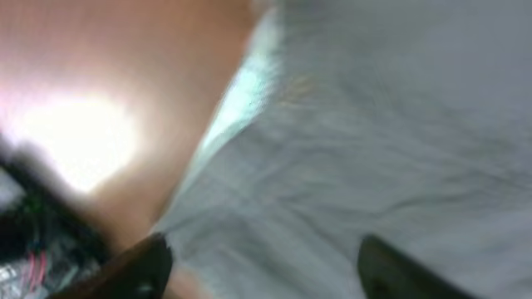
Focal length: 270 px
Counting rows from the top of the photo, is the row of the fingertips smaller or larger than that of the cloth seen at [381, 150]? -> The row number is larger for the fingertips.
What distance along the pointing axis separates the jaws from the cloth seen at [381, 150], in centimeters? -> Roughly 14.0 centimeters ahead of the tips.
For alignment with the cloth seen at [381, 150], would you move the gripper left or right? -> Going by the photo, right.
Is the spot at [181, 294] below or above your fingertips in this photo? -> In the photo, the spot at [181, 294] is below the fingertips.
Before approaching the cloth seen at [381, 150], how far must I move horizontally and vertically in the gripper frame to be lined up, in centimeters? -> Move the gripper 10.1 centimeters to the right and 2.7 centimeters down.
